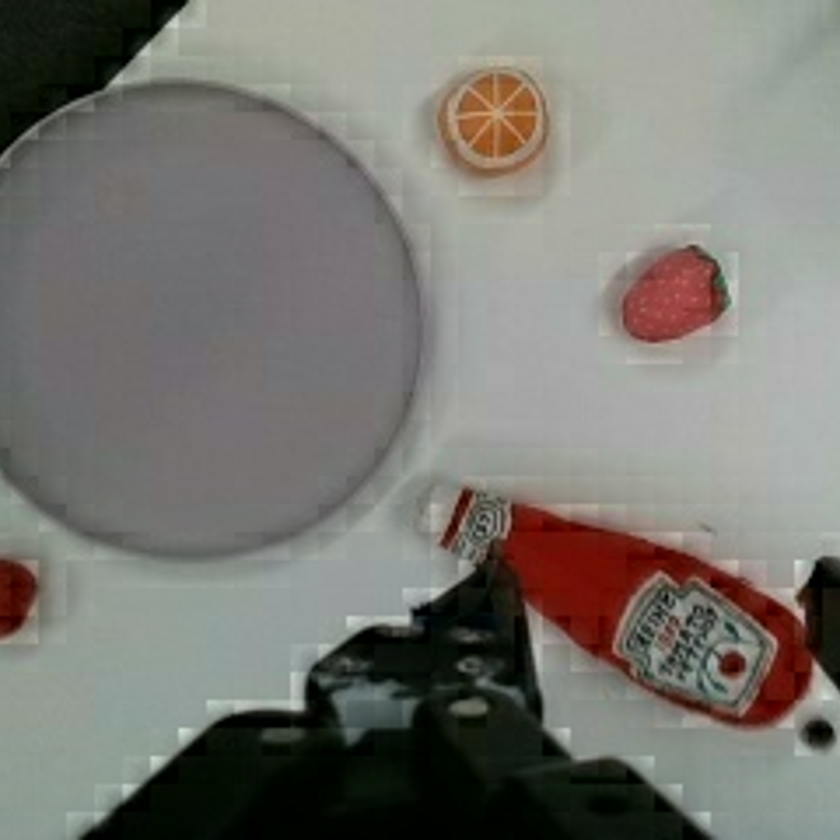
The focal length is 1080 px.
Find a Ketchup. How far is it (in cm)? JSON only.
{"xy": [698, 638], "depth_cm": 54.0}
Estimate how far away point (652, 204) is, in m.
0.577
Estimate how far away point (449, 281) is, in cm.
57.6
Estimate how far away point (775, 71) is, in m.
0.582
